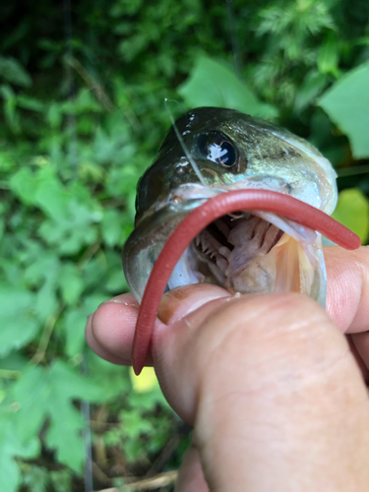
Please report the distance between the lens and the point at (283, 368). Roughly is fine. Use a full sentence.
Answer: Measured from the camera, the point at (283, 368) is 0.11 metres away.
Depth-wise, which is further back, the red plastic worm at (203, 221) or the point at (267, 277)? Use a full sentence.
Answer: Of the red plastic worm at (203, 221) and the point at (267, 277), the one farther from the camera is the point at (267, 277).
Range to the point at (249, 273)? Roughly is fine. Use a full sentence.
Answer: The distance between the lens and the point at (249, 273) is 0.15 metres.
Let me know whether the point at (296, 376) is farther from the camera than 0.049 metres. Answer yes or no.
Answer: Yes
